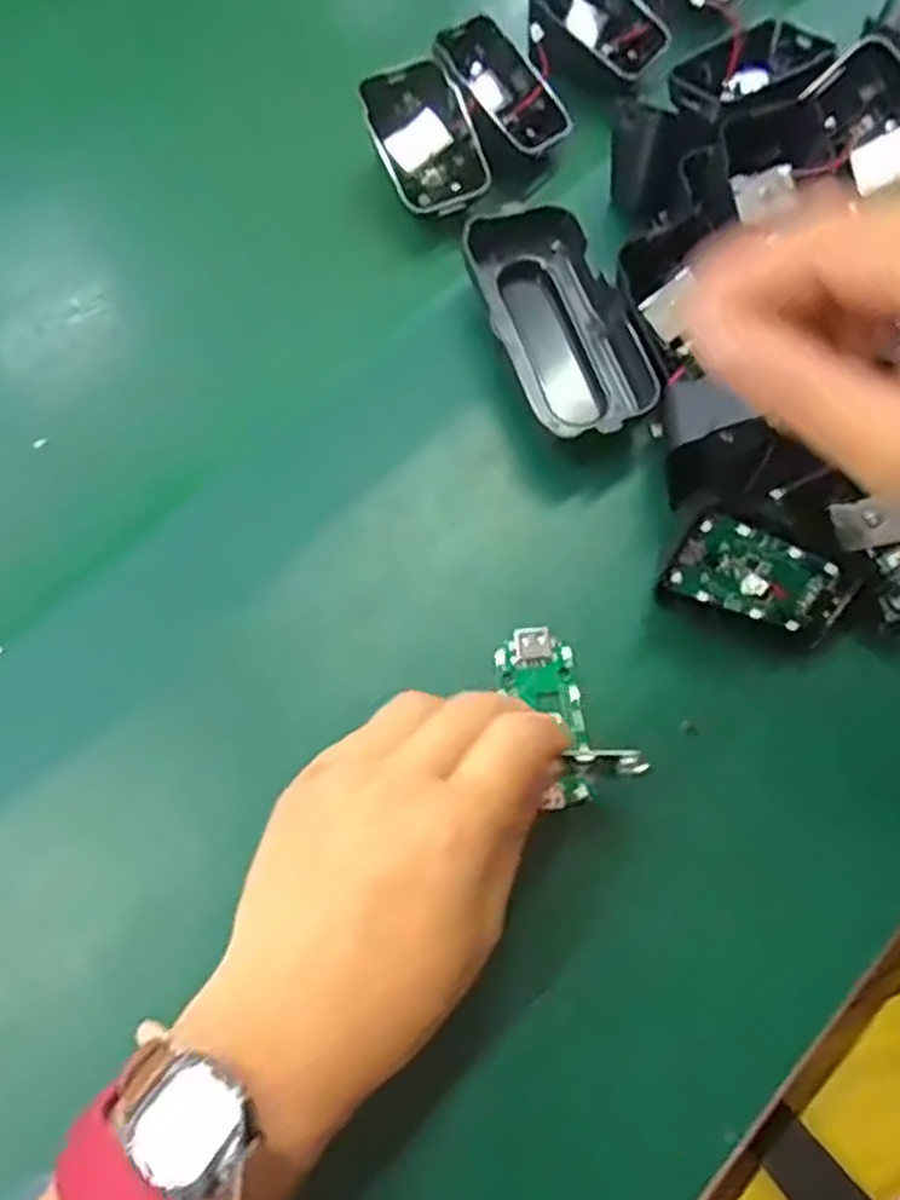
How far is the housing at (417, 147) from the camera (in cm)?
39.4
